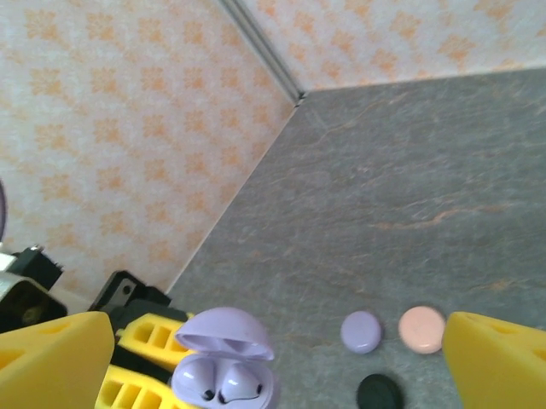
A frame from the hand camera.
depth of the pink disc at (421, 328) ~355 millimeters
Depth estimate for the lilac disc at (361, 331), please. ~392 millimeters
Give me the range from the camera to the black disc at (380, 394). ~345 millimeters
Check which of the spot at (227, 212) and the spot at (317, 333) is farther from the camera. The spot at (227, 212)
